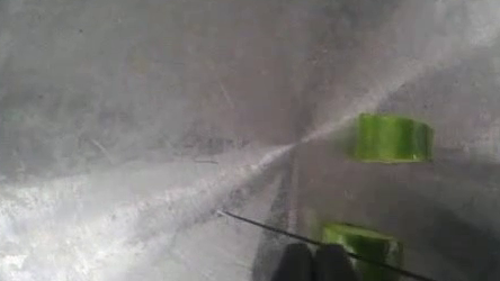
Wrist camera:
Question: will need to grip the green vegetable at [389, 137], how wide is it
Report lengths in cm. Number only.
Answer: 1.5

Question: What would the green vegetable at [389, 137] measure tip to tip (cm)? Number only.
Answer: 2.5

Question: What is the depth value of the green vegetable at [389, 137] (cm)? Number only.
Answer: 17.9

